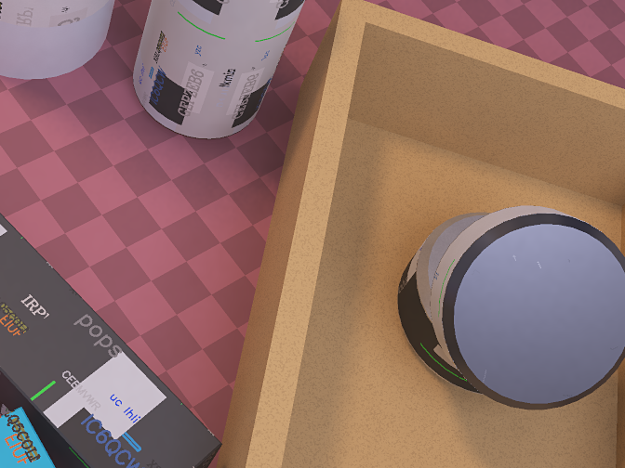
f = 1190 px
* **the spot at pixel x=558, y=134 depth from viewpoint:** 61.0 centimeters
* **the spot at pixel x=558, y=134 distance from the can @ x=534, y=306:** 14.2 centimeters
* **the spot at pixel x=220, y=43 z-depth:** 52.9 centimeters
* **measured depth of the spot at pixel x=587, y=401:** 58.1 centimeters
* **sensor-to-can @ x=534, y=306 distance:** 49.8 centimeters
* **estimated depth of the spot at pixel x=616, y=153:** 61.5 centimeters
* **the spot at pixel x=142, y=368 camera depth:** 48.4 centimeters
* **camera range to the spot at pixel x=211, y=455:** 47.8 centimeters
